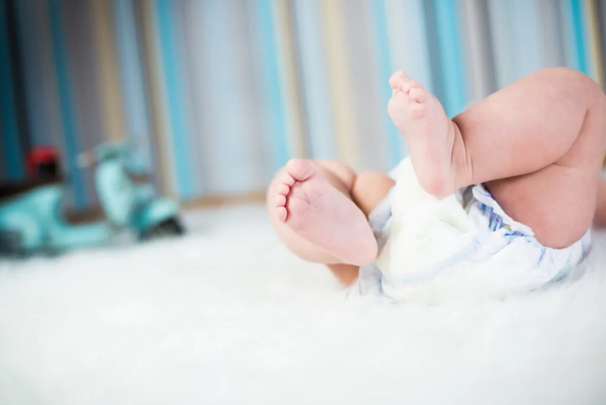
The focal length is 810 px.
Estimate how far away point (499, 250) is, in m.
0.659
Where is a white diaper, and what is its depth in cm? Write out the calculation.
Position in the image: (457, 247)
Opposite edges: (376, 234), (581, 262)
Size in pixels = sqrt((581 - 376)^2 + (262 - 234)^2) = 207 px
Real size ≈ 17.0 cm
Depth = focal length * real size / size in pixels = 810 * 17.0 / 207 = 66.5 cm
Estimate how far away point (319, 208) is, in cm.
64.0
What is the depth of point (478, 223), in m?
0.667
